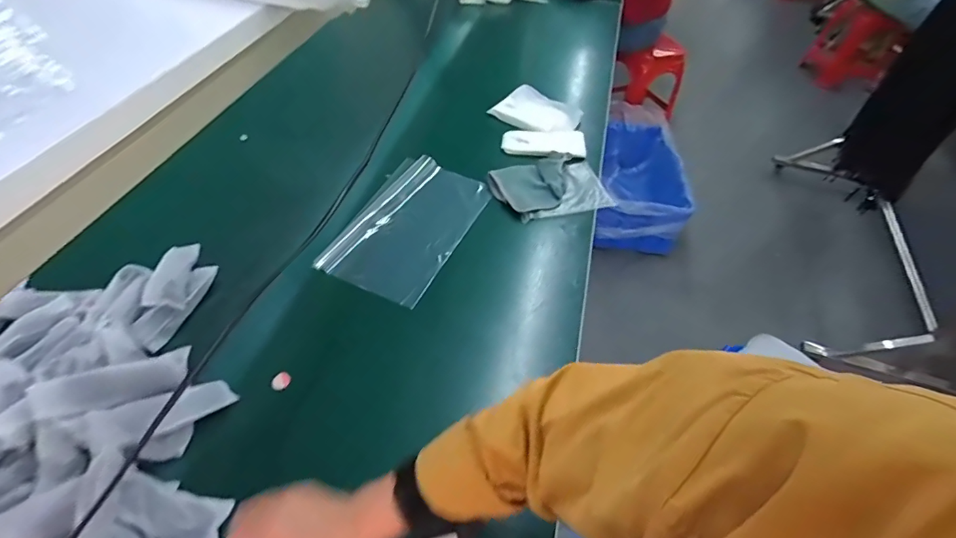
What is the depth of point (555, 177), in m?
0.982
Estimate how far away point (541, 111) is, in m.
1.158
